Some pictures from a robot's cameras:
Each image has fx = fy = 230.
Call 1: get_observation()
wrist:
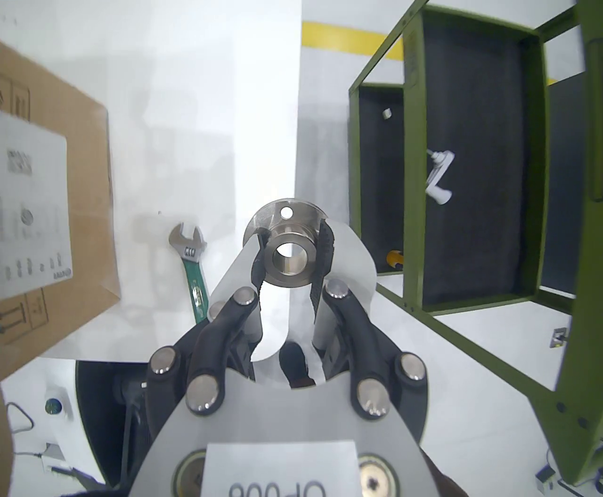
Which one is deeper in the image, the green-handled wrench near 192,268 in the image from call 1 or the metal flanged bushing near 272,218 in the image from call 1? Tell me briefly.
The green-handled wrench sits farther back.

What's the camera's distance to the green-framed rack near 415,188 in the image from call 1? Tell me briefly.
Roughly 47.4 cm from the viewpoint.

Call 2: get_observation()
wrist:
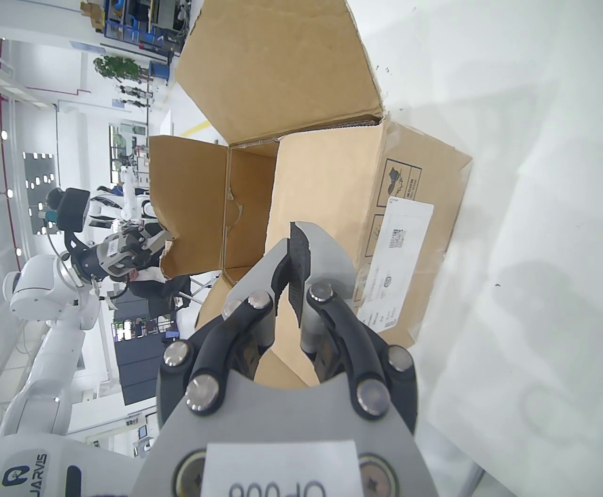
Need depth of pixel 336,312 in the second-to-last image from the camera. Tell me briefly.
Pixel 336,312 in the second-to-last image sits about 8.2 cm away.

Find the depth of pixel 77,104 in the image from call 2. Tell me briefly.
Around 510.3 cm.

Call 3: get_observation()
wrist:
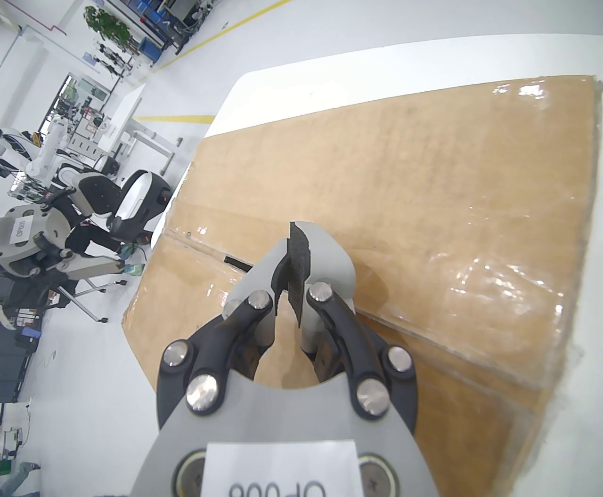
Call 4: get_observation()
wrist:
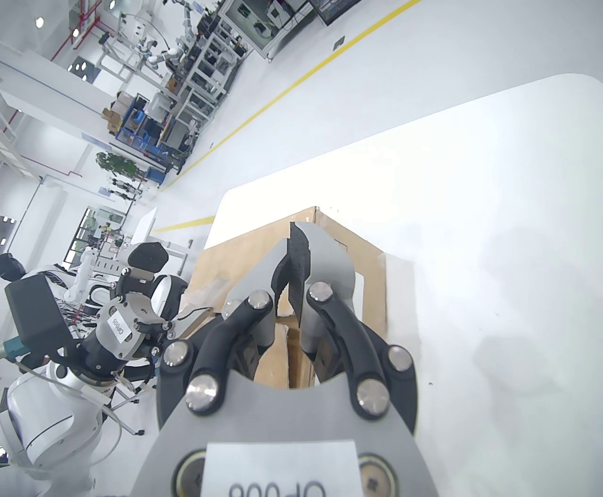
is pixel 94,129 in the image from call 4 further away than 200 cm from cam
yes

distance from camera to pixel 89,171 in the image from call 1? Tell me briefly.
It's about 23.0 cm away.

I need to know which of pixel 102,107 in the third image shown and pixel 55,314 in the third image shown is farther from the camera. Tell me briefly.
Probably pixel 102,107 in the third image shown.

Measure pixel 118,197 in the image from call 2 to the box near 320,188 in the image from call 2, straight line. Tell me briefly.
Close to 212.8 cm.

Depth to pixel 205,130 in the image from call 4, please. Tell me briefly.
That's 478.9 cm.

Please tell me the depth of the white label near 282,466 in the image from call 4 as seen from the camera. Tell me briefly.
Around 4.3 cm.

